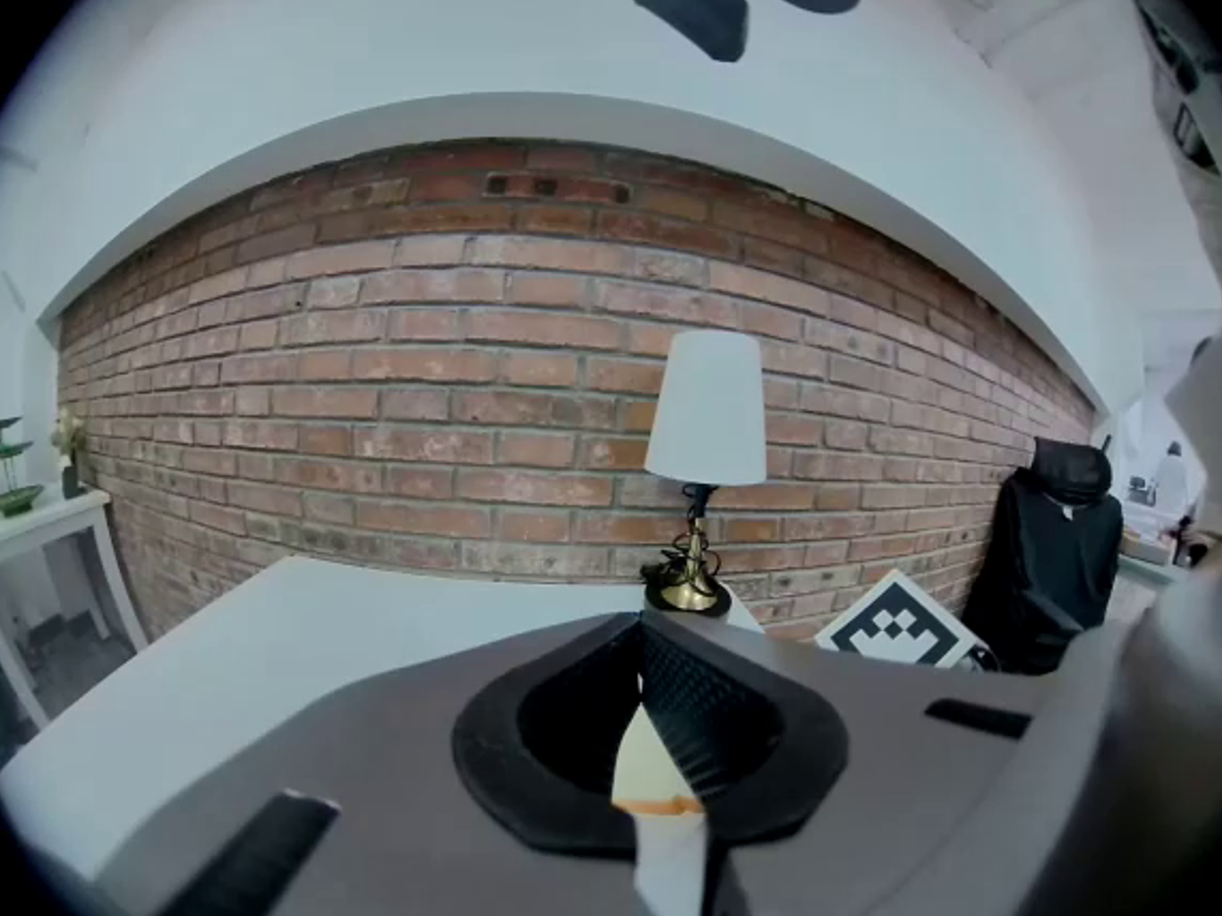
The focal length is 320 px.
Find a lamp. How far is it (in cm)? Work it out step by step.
Position in the image: (707, 446)
Edge pixels: (645, 464), (763, 479)
Size in pixels = √((763 - 645)² + (479 - 464)²) = 119 px
Physical size ≈ 14.2 cm
Depth = focal length × physical size / size in pixels = 320 × 14.2 / 119 = 38.2 cm
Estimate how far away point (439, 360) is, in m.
0.41
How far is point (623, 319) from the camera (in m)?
0.45
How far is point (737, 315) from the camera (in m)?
0.47
